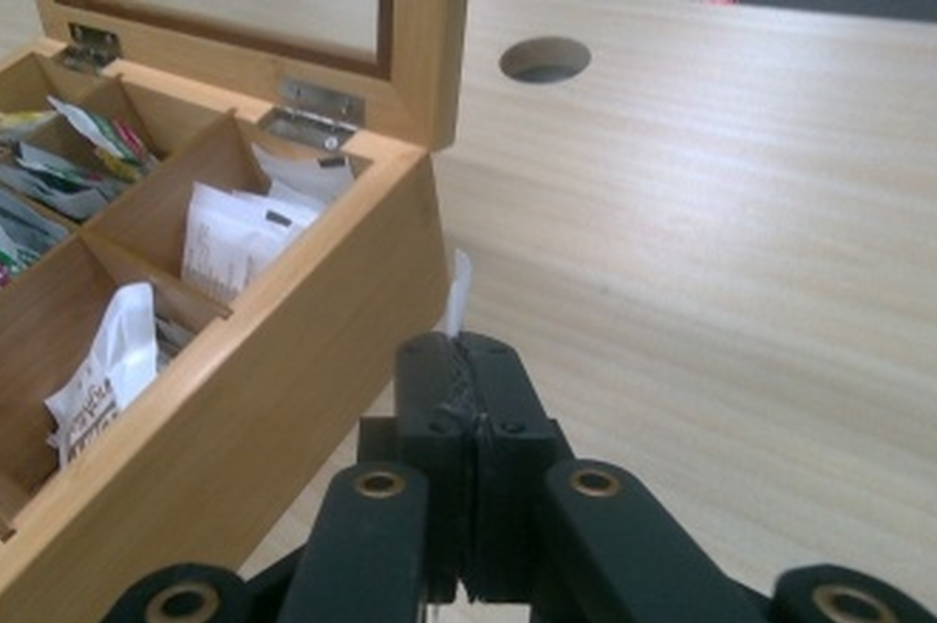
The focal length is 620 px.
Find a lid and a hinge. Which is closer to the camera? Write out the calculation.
Lid: pixel (375, 49), depth ≈ 18.9 cm
Hinge: pixel (315, 120), depth ≈ 21.0 cm
Comparison: 18.9 < 21.0
Answer: lid
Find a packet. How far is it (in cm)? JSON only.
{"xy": [117, 372], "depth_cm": 16.6}
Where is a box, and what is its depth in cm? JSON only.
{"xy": [174, 494], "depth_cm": 15.7}
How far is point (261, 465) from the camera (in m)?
0.184
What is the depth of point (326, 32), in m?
0.199
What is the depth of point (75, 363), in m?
0.208
